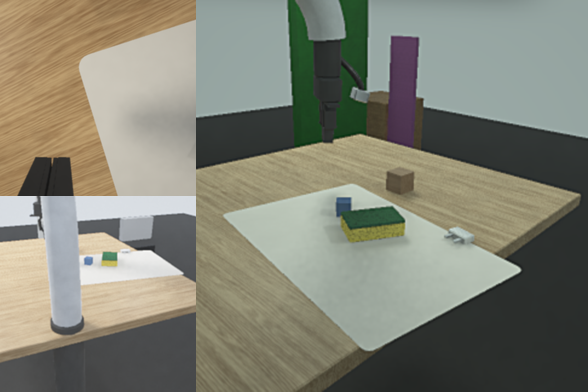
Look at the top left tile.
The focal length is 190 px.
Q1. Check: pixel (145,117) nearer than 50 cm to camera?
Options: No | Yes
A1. Yes

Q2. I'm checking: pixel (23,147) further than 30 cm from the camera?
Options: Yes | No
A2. No

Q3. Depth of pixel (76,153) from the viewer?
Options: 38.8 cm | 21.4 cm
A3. 21.4 cm

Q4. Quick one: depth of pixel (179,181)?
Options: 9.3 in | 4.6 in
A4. 9.3 in

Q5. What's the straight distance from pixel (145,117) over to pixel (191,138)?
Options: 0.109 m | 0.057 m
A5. 0.057 m

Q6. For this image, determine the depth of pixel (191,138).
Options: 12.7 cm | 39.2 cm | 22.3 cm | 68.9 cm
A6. 22.3 cm

